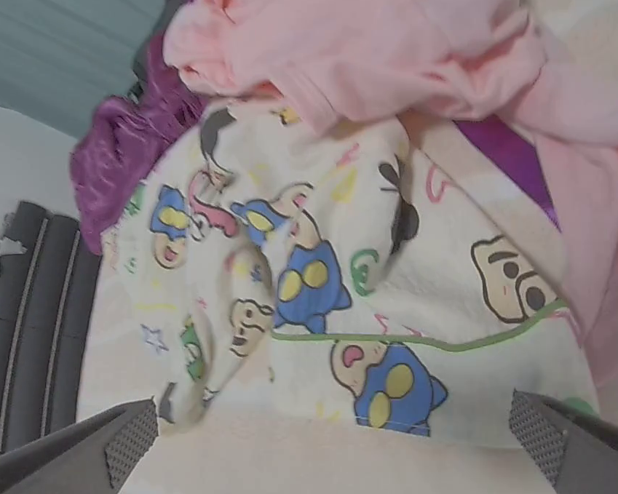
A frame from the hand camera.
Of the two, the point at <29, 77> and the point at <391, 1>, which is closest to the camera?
the point at <391, 1>
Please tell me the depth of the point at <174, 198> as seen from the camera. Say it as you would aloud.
two hundred forty-three millimetres
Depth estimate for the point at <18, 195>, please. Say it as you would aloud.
one thousand five hundred eighty-seven millimetres
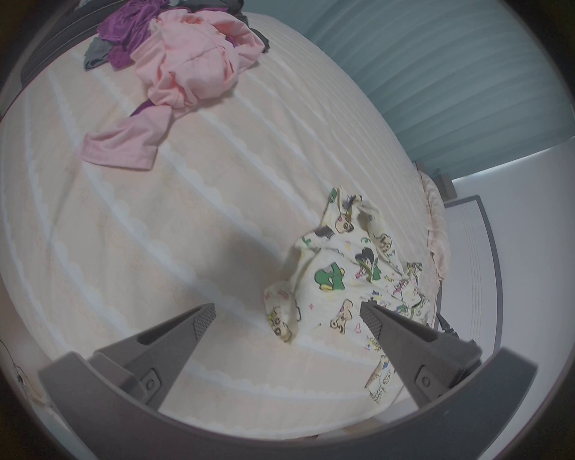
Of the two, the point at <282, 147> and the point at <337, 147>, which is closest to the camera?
the point at <282, 147>
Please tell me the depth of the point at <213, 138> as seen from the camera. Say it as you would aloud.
one hundred sixty-five millimetres
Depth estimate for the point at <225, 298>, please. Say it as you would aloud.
one hundred thirty-eight millimetres
